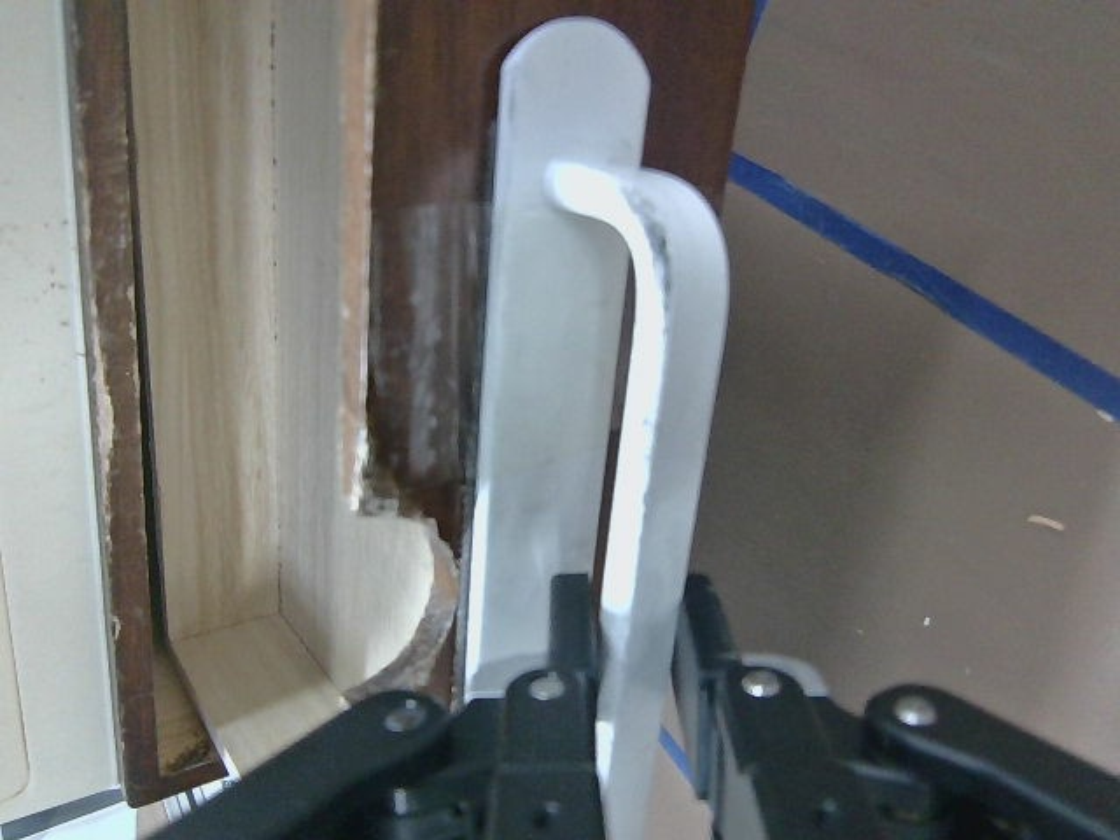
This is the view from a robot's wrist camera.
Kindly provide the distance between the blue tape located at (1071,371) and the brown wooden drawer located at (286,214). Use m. Straight line: 0.235 m.
